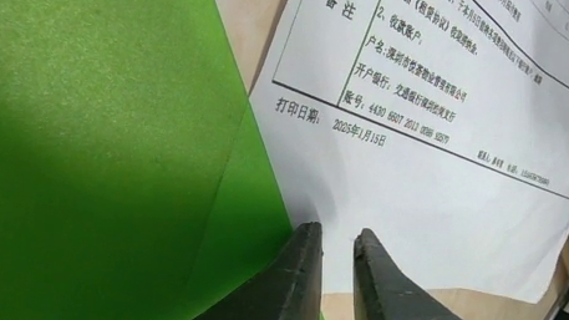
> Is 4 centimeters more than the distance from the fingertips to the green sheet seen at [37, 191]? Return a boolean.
false
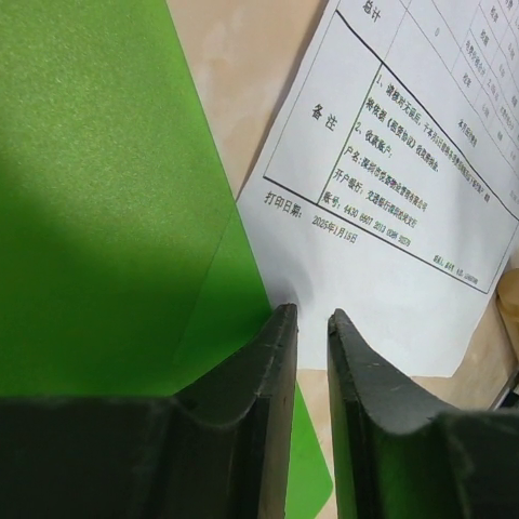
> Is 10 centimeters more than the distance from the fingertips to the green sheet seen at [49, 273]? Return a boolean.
true
